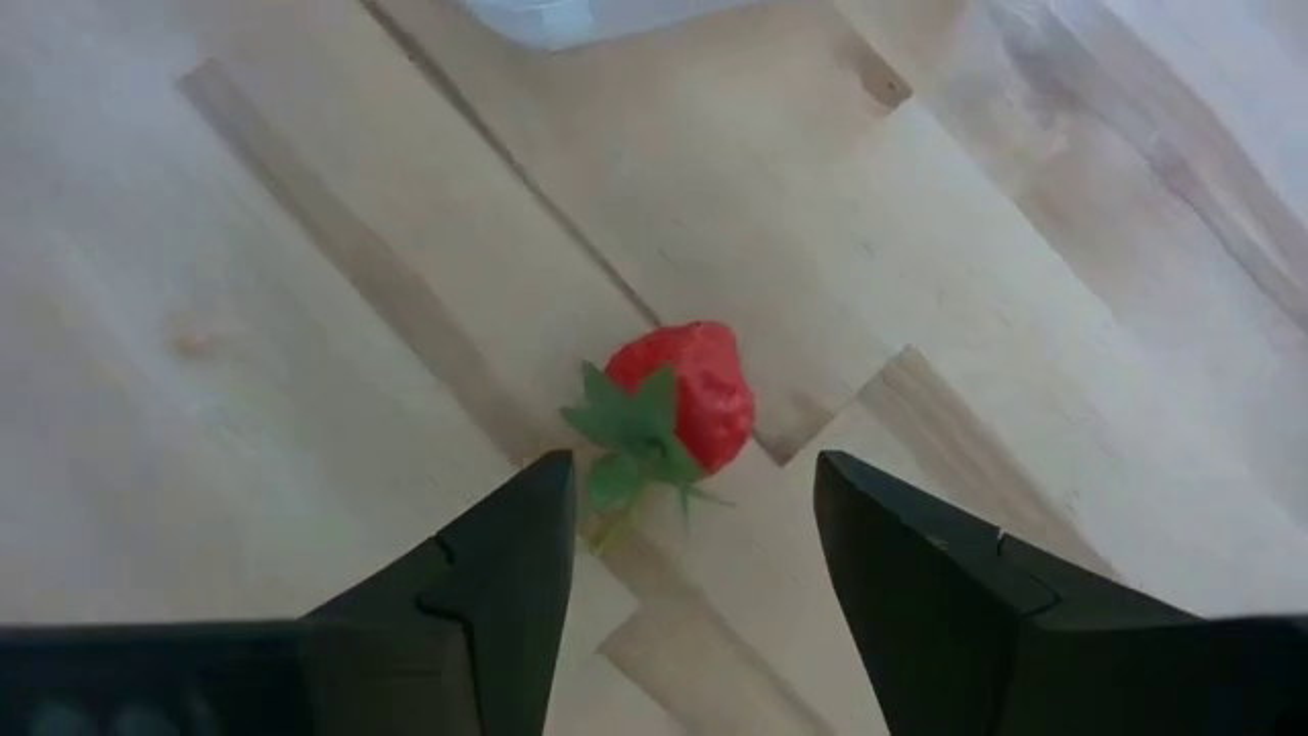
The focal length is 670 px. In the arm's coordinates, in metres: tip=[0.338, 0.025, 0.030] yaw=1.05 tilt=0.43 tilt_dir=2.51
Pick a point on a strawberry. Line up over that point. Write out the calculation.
Strawberry: pixel (685, 401)
Going straight down, the gripper lands at: (700, 470)
Gap right in the picture ~ -0.003 m
Gap up in the picture ~ 0.013 m
Picture right, in the arm's axes = (cos(yaw), sin(yaw)) = (cos(1.05), sin(1.05)) = (0.498, 0.867)
Picture up, in the arm's axes = (-sin(yaw), cos(yaw)) = (-0.867, 0.498)
Move = gap right * picture right + gap up * picture up = -0.003 * (0.498, 0.867) + 0.013 * (-0.867, 0.498) = (-0.013, 0.004) m
Target = tip + move = (0.338, 0.025) + (-0.013, 0.004) = (0.325, 0.029) m
Length of the move = sqrt((-0.013)**2 + 0.004**2) = 0.014 m
Lined up to begin with (within 0.02 m)? 0.014 < 0.02, so yes
